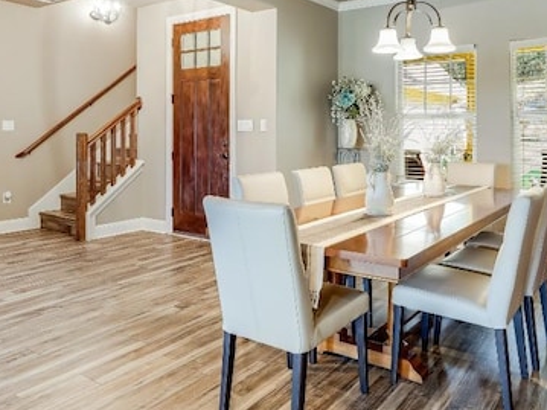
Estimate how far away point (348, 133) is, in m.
5.67
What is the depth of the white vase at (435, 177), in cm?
359.4
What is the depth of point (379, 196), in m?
2.79
